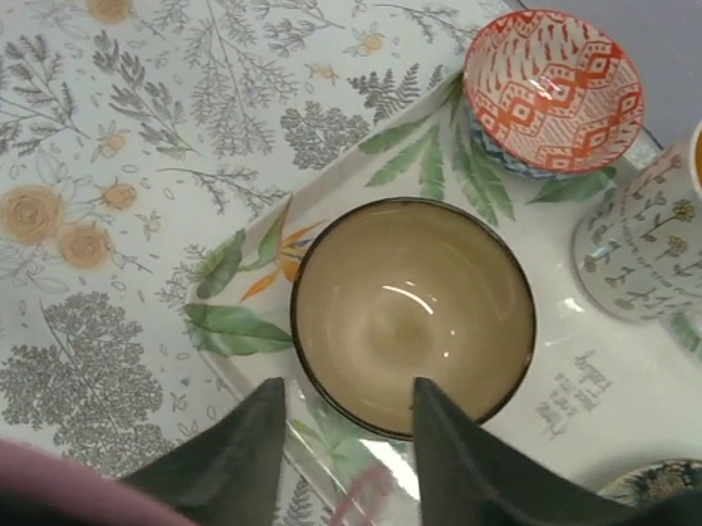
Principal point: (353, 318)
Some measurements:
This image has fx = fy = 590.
Where does the mug lie, in cm, relative to the point between the gripper's closed fingertips? Use camera axes x right, y down, z forward. [16.2, -5.2, 18.1]
